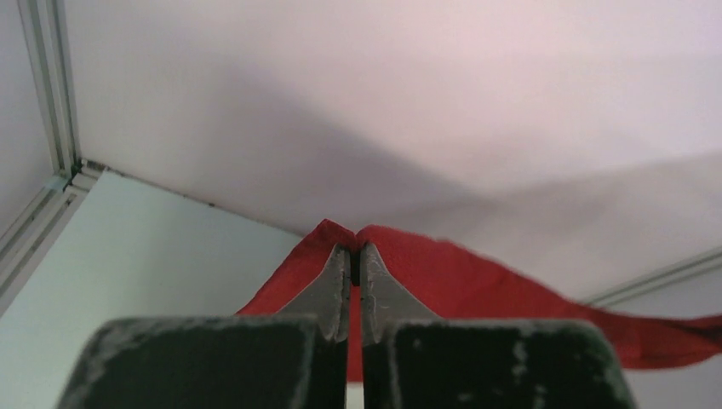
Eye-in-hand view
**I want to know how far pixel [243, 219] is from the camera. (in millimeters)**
744 mm.

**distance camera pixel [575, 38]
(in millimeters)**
432 mm.

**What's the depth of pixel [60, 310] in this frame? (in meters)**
0.526 m.

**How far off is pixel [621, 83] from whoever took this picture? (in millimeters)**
472 mm.

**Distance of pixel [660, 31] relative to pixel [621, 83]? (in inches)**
2.6 in.

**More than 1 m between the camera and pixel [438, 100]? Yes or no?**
No.

